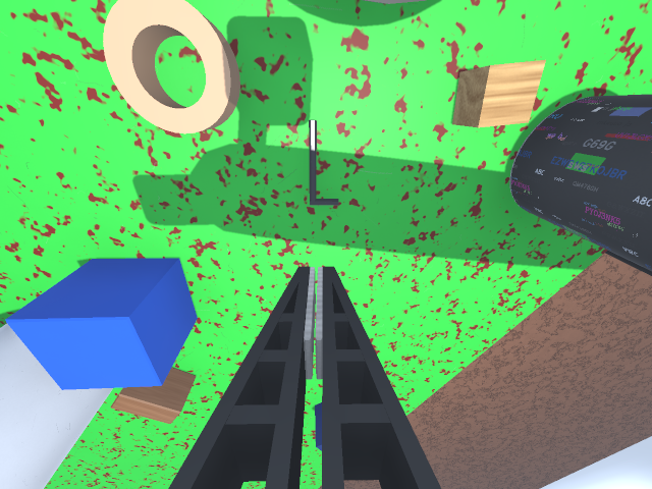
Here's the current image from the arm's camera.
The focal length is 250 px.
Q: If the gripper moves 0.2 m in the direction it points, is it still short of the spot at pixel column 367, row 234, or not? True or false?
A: False
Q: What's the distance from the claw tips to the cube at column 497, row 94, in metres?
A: 0.127 m
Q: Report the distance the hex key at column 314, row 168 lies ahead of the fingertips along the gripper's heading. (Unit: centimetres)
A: 8.0 cm
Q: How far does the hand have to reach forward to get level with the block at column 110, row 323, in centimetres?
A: 2.1 cm
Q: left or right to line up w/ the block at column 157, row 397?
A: Left
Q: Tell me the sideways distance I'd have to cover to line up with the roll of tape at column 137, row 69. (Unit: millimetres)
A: 84 mm left
